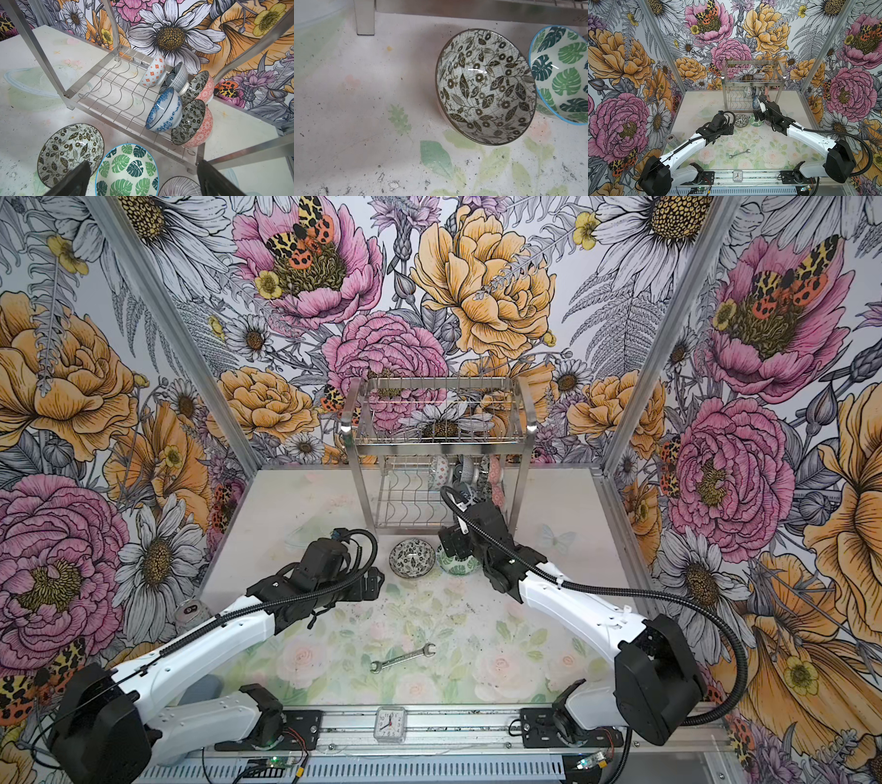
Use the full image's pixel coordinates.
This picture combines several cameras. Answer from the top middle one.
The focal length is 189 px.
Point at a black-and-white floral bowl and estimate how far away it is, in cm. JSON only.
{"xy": [484, 85], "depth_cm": 24.6}
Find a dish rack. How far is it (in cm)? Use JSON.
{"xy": [515, 9], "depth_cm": 22.2}
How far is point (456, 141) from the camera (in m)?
0.23
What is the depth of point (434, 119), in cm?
23.2
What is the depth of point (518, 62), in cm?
21.9
